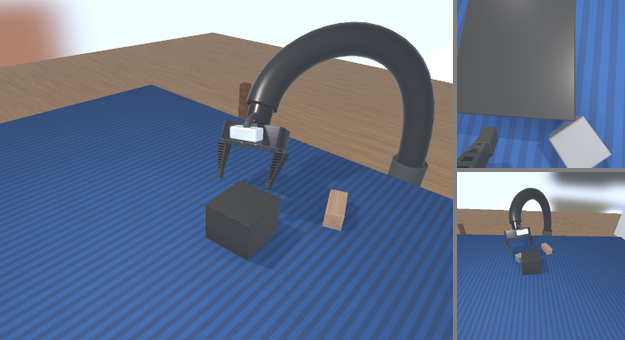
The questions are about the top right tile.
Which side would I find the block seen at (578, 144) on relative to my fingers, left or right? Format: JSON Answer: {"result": "right"}
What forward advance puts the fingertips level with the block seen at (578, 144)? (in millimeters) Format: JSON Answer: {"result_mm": 16}
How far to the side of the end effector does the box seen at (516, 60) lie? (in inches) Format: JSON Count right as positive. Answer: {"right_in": -1.6}
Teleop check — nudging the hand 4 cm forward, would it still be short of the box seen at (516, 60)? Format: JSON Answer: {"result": false}
